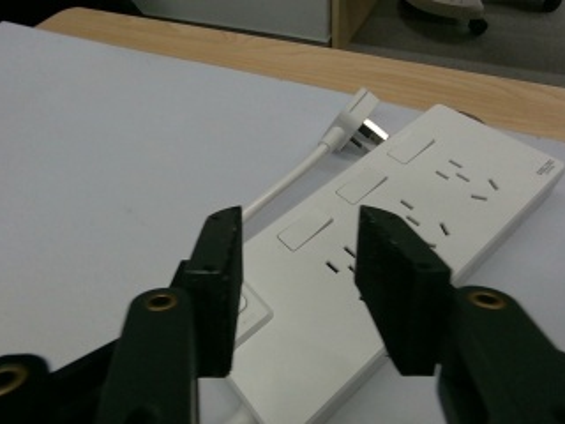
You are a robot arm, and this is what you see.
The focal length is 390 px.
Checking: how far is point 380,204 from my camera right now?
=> 21.2 cm
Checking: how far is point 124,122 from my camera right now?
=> 31.9 cm
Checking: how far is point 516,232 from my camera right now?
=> 22.4 cm
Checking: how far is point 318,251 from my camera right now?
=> 19.6 cm
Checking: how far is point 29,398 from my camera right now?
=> 5.2 cm
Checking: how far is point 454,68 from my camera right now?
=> 139.9 cm
